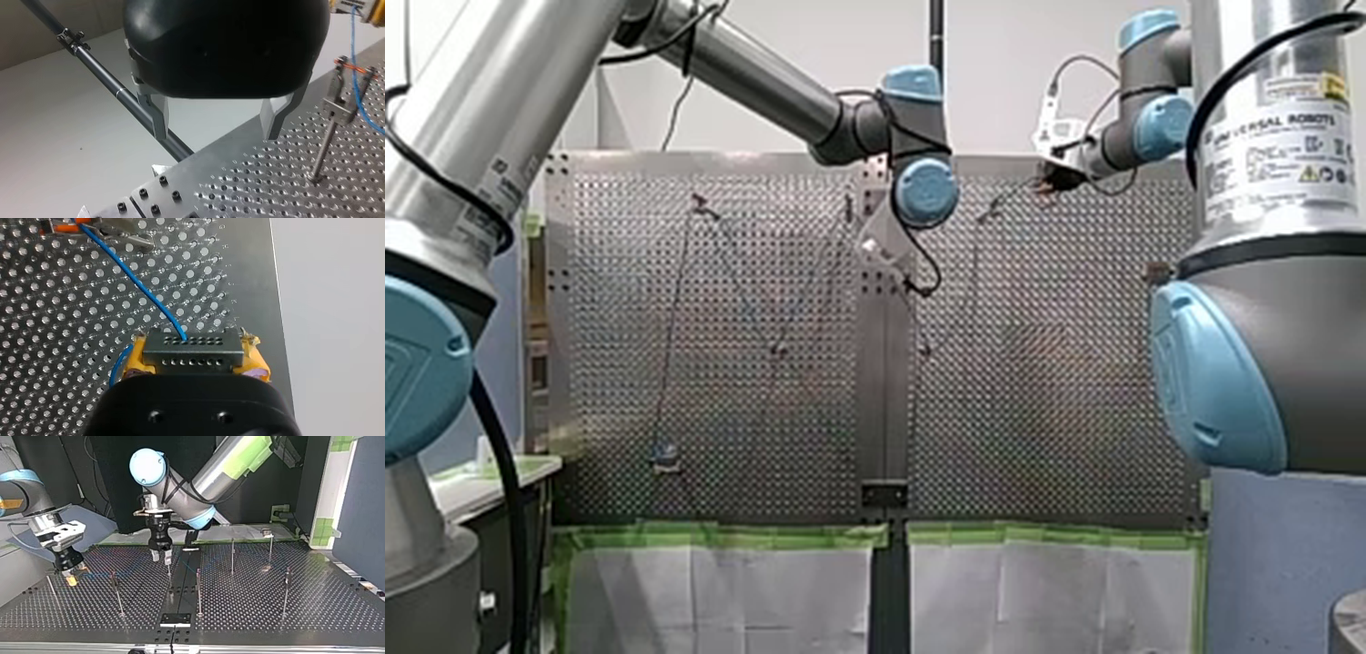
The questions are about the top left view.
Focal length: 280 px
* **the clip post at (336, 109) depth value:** 0.27 m
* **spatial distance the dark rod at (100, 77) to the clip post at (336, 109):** 0.51 m
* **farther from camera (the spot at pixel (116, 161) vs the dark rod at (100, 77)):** The spot at pixel (116, 161)
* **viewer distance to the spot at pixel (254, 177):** 0.36 m
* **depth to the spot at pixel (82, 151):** 1.51 m
